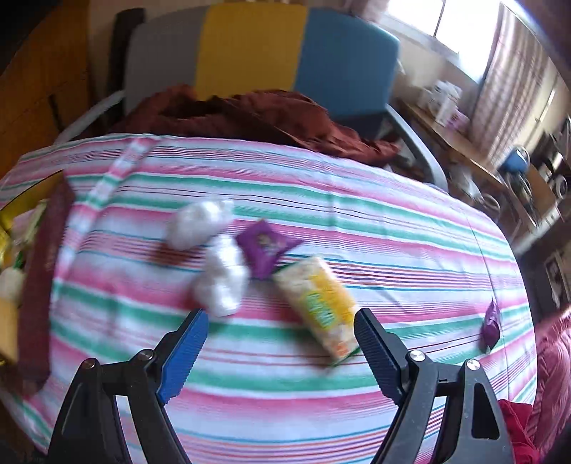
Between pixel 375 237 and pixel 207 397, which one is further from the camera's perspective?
pixel 375 237

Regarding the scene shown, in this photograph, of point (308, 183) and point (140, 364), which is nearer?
point (140, 364)

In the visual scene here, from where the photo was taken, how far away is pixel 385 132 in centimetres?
92.9

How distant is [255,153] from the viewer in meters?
0.309

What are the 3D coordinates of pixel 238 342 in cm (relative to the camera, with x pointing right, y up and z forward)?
(-3.5, -7.7, 16.8)

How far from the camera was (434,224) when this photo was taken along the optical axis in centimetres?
29.5

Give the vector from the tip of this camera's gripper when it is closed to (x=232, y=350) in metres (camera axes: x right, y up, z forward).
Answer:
(-0.041, -0.046, 0.034)

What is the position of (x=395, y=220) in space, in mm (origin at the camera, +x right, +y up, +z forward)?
(164, 40, 280)

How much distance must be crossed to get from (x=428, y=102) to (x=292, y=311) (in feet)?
4.006

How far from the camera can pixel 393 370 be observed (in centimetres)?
6.5

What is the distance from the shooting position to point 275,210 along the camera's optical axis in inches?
10.01

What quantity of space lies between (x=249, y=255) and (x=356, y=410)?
6.65 inches

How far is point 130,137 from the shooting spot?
12.13 inches

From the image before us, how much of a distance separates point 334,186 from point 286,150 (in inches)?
4.11

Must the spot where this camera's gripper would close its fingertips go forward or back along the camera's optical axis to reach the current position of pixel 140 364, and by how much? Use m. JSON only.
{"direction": "back", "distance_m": 0.067}

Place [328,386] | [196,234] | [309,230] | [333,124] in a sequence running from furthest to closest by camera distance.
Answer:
[333,124] > [309,230] > [196,234] > [328,386]

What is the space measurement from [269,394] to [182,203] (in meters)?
0.221

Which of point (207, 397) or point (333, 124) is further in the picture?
point (333, 124)

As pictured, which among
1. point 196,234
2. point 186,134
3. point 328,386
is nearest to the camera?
point 328,386

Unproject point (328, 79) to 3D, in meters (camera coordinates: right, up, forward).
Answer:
(0.170, 0.609, 0.600)

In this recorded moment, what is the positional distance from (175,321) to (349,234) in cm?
21.0

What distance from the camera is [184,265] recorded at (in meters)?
0.197

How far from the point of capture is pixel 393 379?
0.063m

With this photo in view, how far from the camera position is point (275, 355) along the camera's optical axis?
16.6 cm

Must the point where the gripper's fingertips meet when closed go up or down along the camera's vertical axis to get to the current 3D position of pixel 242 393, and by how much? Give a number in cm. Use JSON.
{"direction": "down", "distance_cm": 7.7}

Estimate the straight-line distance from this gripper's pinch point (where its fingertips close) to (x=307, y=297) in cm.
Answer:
5.7

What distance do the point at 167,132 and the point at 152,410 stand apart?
476 mm
